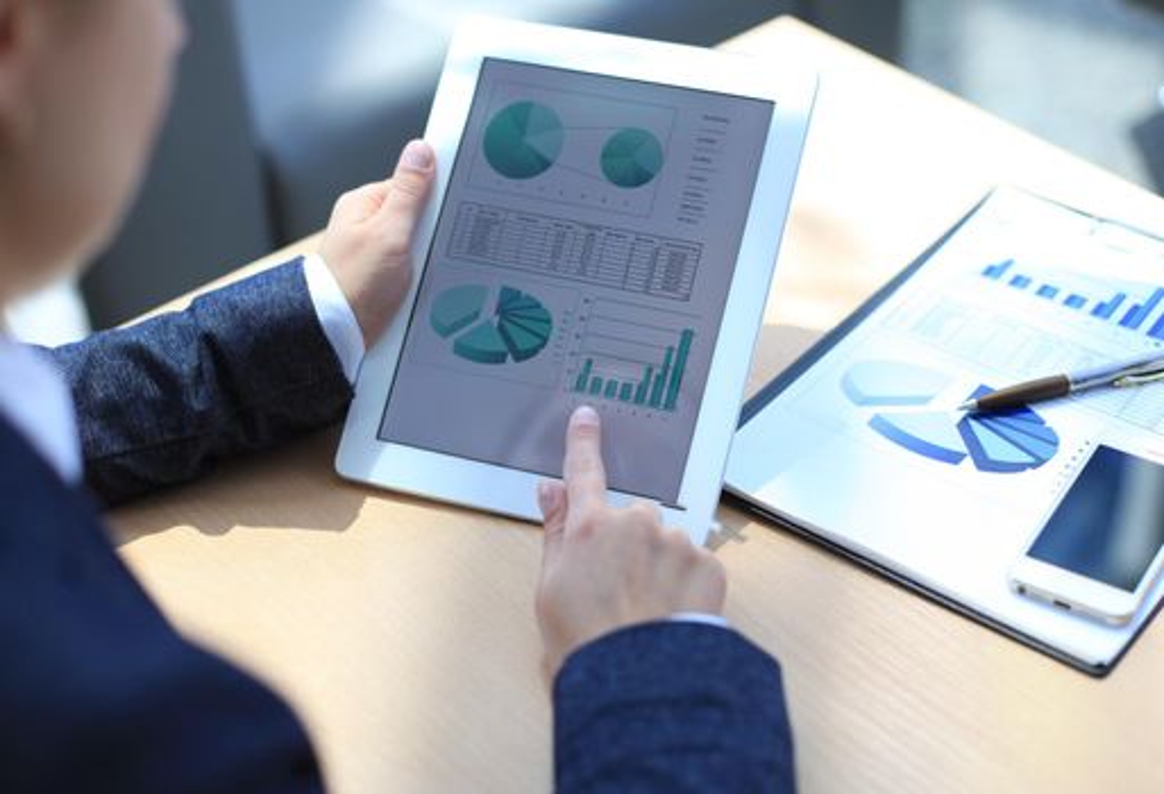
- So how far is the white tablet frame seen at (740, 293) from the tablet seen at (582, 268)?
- Around 77 mm.
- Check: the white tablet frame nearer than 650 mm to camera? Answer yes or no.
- No.
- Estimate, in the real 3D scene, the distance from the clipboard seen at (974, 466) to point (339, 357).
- Around 297 mm.
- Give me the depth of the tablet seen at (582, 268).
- Around 1066 mm.
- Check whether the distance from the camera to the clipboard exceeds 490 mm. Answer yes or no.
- Yes.
